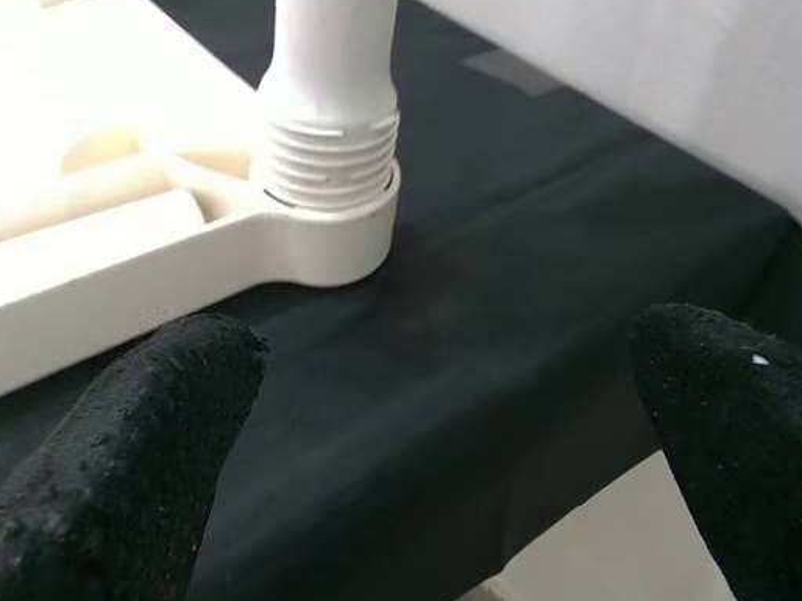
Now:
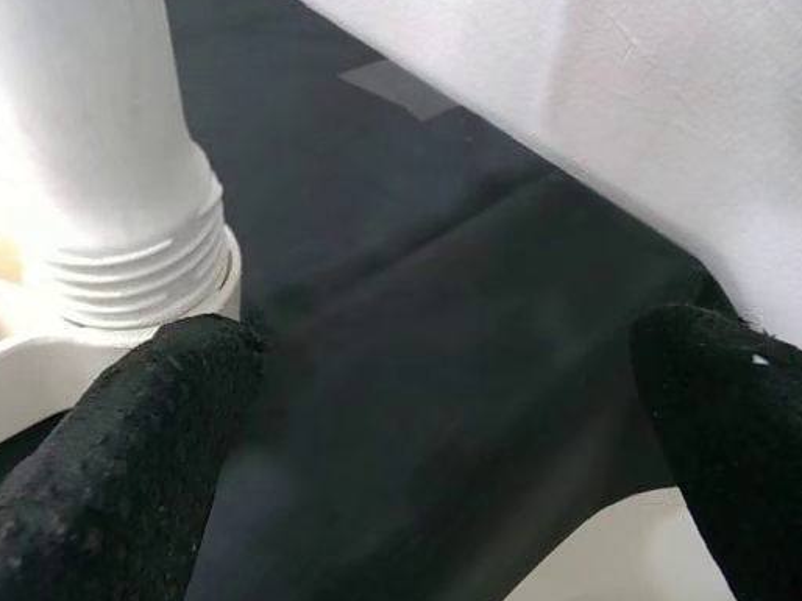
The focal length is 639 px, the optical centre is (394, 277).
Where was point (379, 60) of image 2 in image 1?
[495, 49]
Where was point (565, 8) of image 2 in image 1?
out of view
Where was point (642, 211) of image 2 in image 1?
[732, 173]
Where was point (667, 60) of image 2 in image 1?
[754, 36]
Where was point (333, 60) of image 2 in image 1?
[452, 55]
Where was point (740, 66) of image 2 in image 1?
out of view
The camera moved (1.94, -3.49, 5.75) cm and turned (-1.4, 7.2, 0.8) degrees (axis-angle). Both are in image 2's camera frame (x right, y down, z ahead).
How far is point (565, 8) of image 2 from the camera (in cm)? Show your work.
Match in image 1: out of view, so can't triangulate
Depth ≈ 27.3 cm
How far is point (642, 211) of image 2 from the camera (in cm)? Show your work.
Match in image 1: (732, 173)
Lens distortion: small
With the camera's turn undone = (732, 173) rotated by (1.4, -7.2, -0.8) degrees = (635, 159)
Shift in y = 159 - 211 = -52 px
Pixels from centre = 159 - 277 = -118 px
Depth = (focal length * move down - pixels from centre * move ahead) / shift = (639 * (-3.49) - (-118) * 5.75) / (-52) = (-2230.11 - (-678.5)) / (-52) = -1551.61 / (-52) = 29.8 cm
